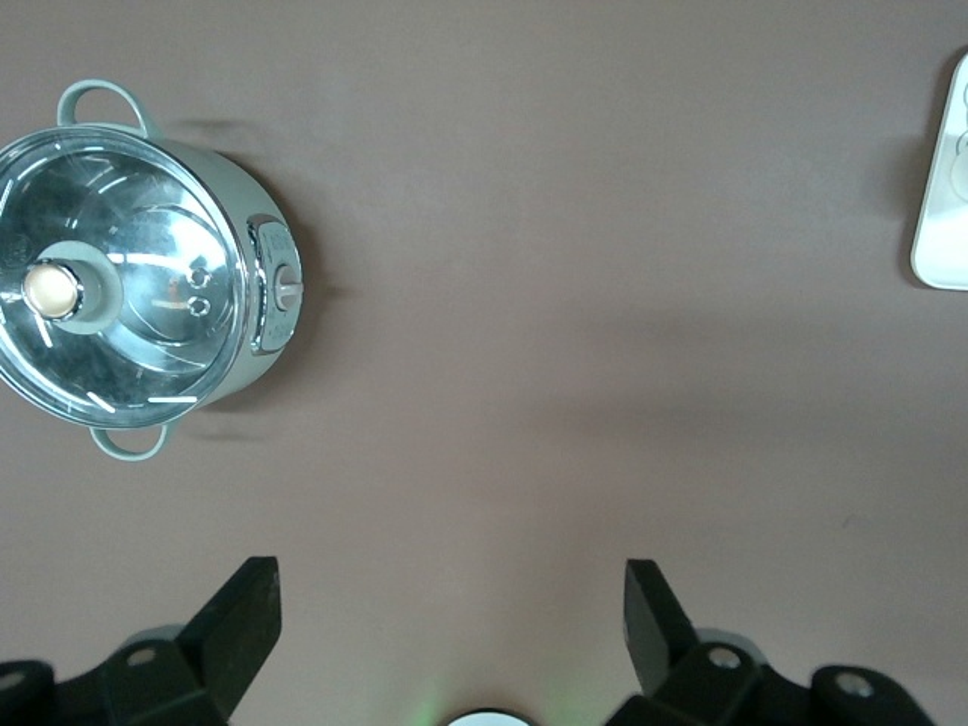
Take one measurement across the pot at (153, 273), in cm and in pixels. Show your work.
Physical size ≈ 25.7 cm
Edge pixels: (36, 404), (209, 151)
Size in the image = √((209 - 36)² + (404 - 151)²) = 306 px
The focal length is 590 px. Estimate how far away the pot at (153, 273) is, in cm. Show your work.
Distance = focal length × physical size / size in the image = 590 × 25.7 / 306 = 49.6 cm
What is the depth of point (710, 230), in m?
0.566
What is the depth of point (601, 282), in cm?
58.0
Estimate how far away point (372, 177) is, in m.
0.568
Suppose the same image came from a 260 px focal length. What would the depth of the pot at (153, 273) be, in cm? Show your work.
Distance = focal length × physical size / size in the image = 260 × 25.7 / 306 = 21.8 cm
